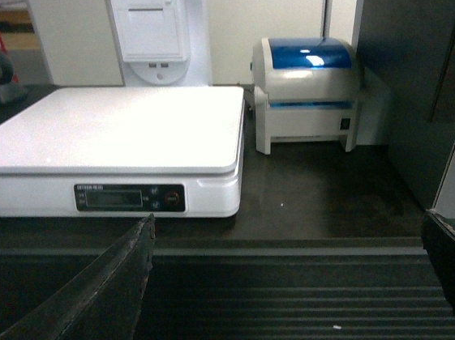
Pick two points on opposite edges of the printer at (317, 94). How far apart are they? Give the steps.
Physical size ~ 16.2 cm
Opposite edges: (254, 96), (358, 93)
Size in pixels = sqrt((358 - 254)**2 + (96 - 93)**2) = 104 px
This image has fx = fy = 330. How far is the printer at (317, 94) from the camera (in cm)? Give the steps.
Distance from the camera = focal length * physical size / size in pixels = 330 * 16.2 / 104 = 51.4 cm
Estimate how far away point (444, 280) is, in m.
0.088
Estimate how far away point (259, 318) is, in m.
0.446
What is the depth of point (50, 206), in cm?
39.2
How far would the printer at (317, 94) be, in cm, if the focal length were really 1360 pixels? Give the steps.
Distance from the camera = focal length * physical size / size in pixels = 1360 * 16.2 / 104 = 211.8 cm
